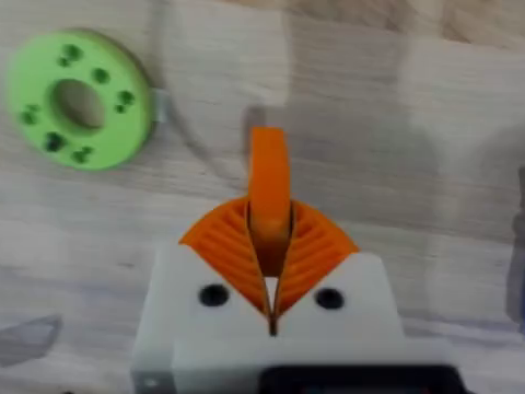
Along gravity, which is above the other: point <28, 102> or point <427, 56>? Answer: point <28, 102>
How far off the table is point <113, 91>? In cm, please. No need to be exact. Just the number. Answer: 2
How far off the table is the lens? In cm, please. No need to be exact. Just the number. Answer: 27
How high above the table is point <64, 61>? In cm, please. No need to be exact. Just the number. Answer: 2
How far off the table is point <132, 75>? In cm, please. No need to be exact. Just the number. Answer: 2
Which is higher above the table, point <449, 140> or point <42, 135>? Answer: point <42, 135>
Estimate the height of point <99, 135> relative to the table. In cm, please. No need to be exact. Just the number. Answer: 2
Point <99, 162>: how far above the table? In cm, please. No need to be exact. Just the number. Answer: 2
